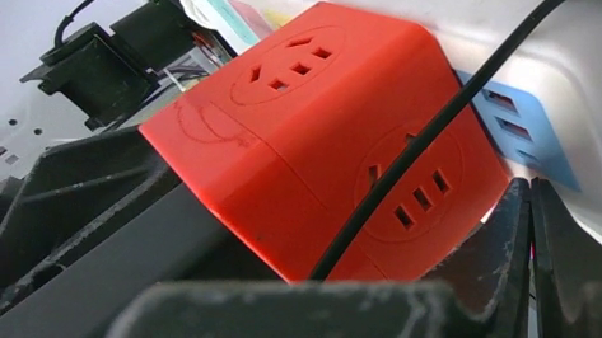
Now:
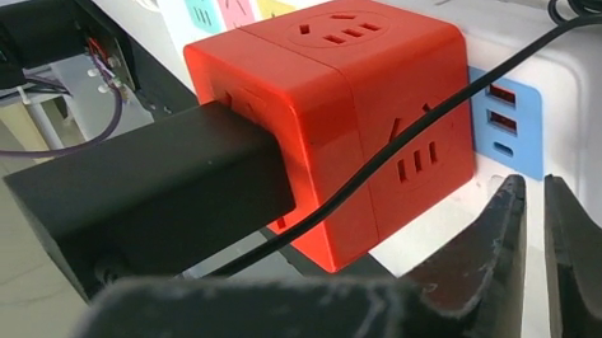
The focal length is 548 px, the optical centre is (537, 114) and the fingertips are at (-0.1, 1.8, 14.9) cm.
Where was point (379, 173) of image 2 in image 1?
[367, 233]
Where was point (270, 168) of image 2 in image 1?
[236, 260]
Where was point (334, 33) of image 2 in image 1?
[281, 74]
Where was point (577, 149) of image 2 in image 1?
out of view
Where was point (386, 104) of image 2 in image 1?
[350, 154]
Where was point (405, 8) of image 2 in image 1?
[371, 7]
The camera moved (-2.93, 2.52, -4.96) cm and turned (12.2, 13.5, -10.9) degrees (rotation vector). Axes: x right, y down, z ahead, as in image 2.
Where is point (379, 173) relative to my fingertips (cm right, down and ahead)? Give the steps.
In image 1: (367, 233)
Lens distortion: small
Without the rotation = (367, 233) rotated by (-12.2, -13.5, 10.9) degrees = (155, 330)
Shift in x = 155 − 379 = -224 px
Pixels from centre = 155 − 537 = -382 px
Depth = (focal length × move right − pixels from centre × move ahead) ÷ shift = (548 × (-2.93) − (-382) × (-4.96)) ÷ (-224) = (-1605.64 − 1894.72) ÷ (-224) = -3500.36 ÷ (-224) = 15.6 cm
Right of the camera = (x − centre x) × depth ÷ focal length = (379 − 537) × 15.6 ÷ 548 = -4.5 cm
Down from the camera = (y − centre y) × depth ÷ focal length = (173 − 114) × 15.6 ÷ 548 = 1.7 cm
Offset = (right, down, depth) − fingertips = (-4.5, 1.7, 15.6) − (-0.1, 1.8, 14.9) = (-4.4, -0.1, 0.7) cm
Would closing now pinch that exact spot? maybe
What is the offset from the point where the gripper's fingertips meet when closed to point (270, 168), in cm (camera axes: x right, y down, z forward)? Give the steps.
In image 1: (236, 260)
Lens distortion: small
Without the rotation = (236, 260) rotated by (-12.2, -13.5, 10.9) degrees = (-42, 345)
Shift in x = -42 − 270 = -312 px
Pixels from centre = -42 − 537 = -579 px
Depth = (focal length × move right − pixels from centre × move ahead) ÷ shift = (548 × (-2.93) − (-579) × (-4.96)) ÷ (-312) = (-1605.64 − 2871.84) ÷ (-312) = -4477.48 ÷ (-312) = 14.4 cm
Right of the camera = (x − centre x) × depth ÷ focal length = (270 − 537) × 14.4 ÷ 548 = -7.0 cm
Down from the camera = (y − centre y) × depth ÷ focal length = (168 − 114) × 14.4 ÷ 548 = 1.4 cm
Offset = (right, down, depth) − fingertips = (-7.0, 1.4, 14.4) − (-0.1, 1.8, 14.9) = (-6.9, -0.4, -0.5) cm
Would closing now pinch that exact spot? no
